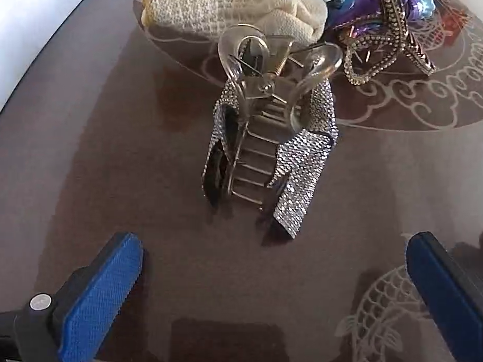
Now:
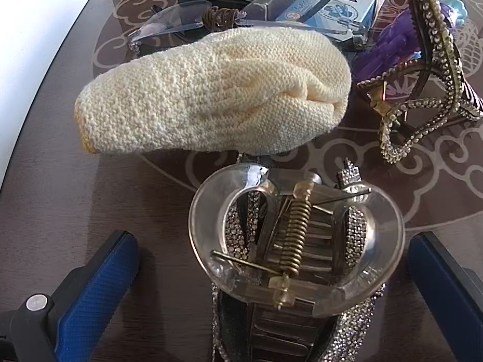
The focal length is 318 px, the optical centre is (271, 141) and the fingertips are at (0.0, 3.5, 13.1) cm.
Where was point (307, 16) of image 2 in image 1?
out of view
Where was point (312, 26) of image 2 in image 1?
out of view
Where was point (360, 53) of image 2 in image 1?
[338, 9]
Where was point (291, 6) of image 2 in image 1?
out of view
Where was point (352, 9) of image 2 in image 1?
out of view
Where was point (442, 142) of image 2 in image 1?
[395, 82]
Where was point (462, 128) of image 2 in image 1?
[413, 78]
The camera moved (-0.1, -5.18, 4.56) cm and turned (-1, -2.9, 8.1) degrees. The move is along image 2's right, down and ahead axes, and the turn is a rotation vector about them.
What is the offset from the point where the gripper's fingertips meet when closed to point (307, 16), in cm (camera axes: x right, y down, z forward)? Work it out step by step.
Same point in image 1: out of view, so can't triangulate
Estimated depth ≈ 14.7 cm
Right of the camera ≈ 1.8 cm
Down from the camera ≈ -6.1 cm
From the fingertips = (right, down, depth) - fingertips = (1.8, -6.1, 14.7) - (0.0, 3.5, 13.1) = (1.8, -9.6, 1.6) cm
Is that point where the fingertips would close? no
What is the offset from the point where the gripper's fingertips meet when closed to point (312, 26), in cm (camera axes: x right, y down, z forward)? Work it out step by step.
Same point in image 1: out of view, so can't triangulate
Estimated depth ≈ 14.3 cm
Right of the camera ≈ 2.0 cm
Down from the camera ≈ -5.5 cm
From the fingertips = (right, down, depth) - fingertips = (2.0, -5.5, 14.3) - (0.0, 3.5, 13.1) = (2.0, -9.0, 1.2) cm
Is that point where the fingertips would close? no
